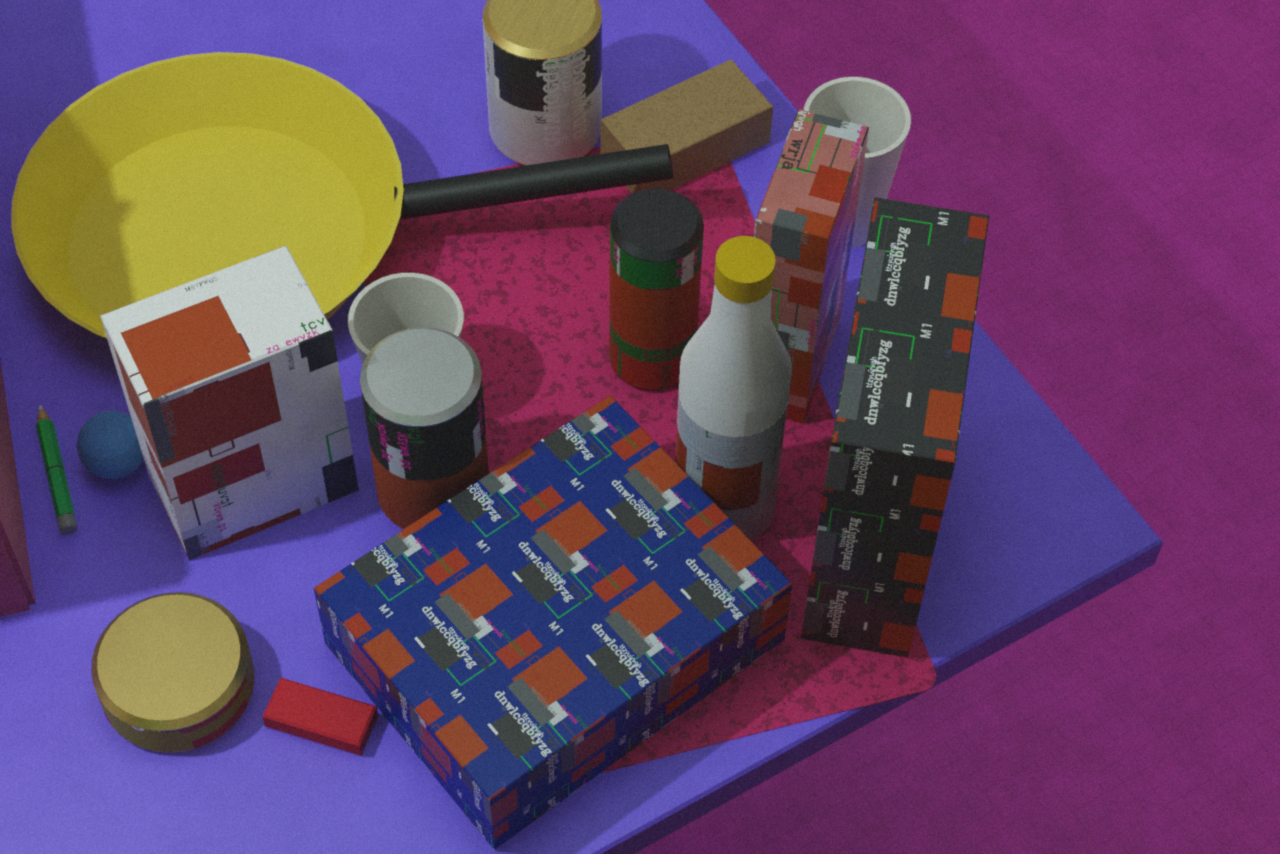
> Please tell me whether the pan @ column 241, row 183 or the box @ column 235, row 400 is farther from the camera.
the pan
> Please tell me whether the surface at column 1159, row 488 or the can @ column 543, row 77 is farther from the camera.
the surface at column 1159, row 488
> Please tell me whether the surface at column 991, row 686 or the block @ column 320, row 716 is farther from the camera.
the surface at column 991, row 686
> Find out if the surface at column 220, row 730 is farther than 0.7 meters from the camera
yes
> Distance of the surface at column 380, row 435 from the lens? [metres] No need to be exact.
1.2 meters
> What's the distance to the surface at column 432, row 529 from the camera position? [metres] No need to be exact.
1.2 meters
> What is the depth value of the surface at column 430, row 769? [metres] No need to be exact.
1.2 meters
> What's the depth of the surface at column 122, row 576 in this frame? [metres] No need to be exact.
1.3 meters
